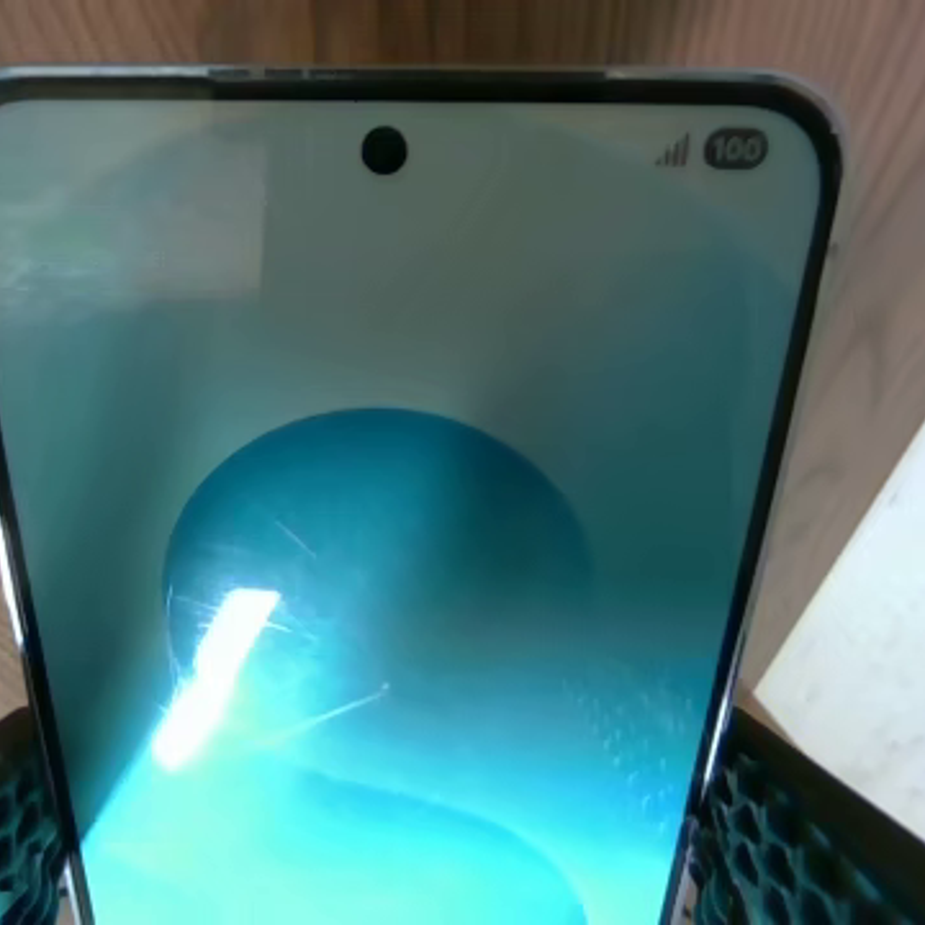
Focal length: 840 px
Question: how much to move the arm left or right and up or down so it lines up with the phone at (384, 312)
Measure in inches.
Answer: I'd say 0 inches right and 2 inches up.

